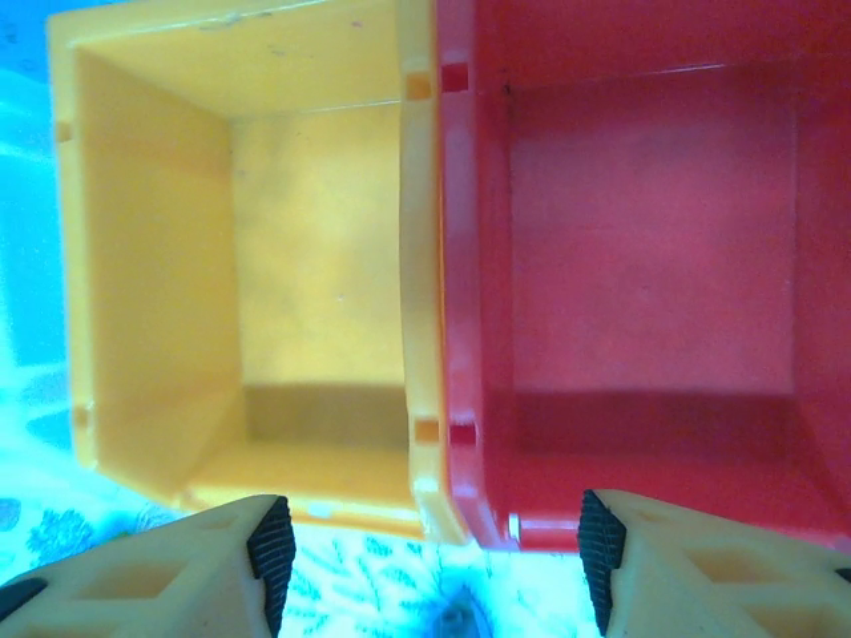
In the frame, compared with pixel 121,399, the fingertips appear lower.
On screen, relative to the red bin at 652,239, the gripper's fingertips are lower.
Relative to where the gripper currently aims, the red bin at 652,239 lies 8.1 centimetres to the right and 1.8 centimetres up.
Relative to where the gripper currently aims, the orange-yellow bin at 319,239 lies 4.6 centimetres to the left and 0.9 centimetres up.
